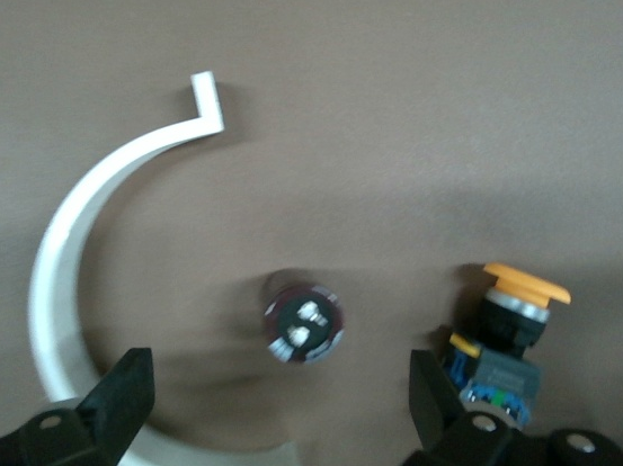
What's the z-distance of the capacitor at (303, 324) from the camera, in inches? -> The camera is 6.2 in from the capacitor at (303, 324).
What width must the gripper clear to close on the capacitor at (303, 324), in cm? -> That'd be about 2.9 cm.
